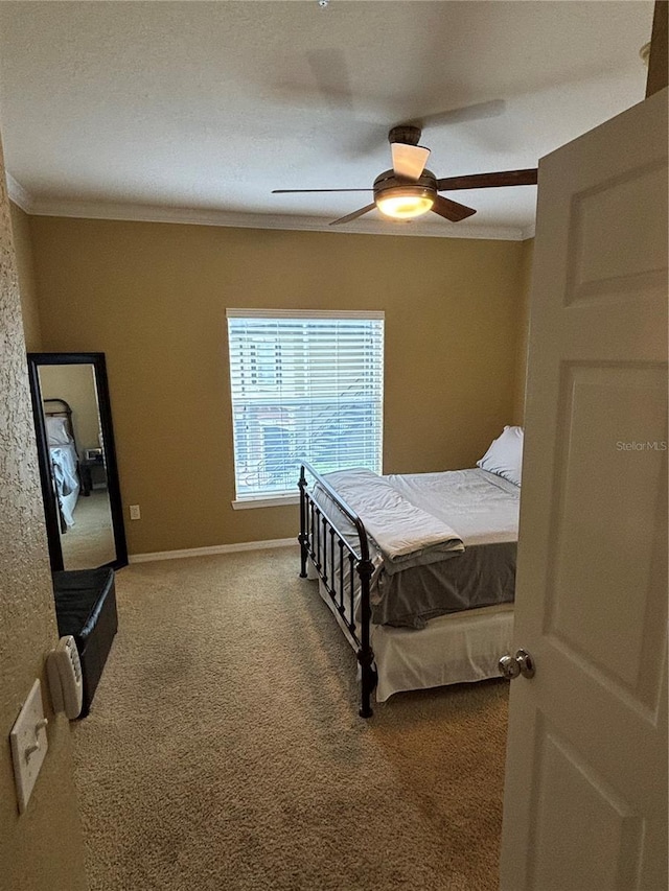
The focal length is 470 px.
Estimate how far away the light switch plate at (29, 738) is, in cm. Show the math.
Edges: (37, 679), (19, 813)
Physical size ≈ 19.6 cm
Size in the image = √((37 − 19)² + (813 − 679)²) = 135 px
Distance from the camera = focal length × physical size ÷ size in the image = 470 × 19.6 ÷ 135 = 68.2 cm
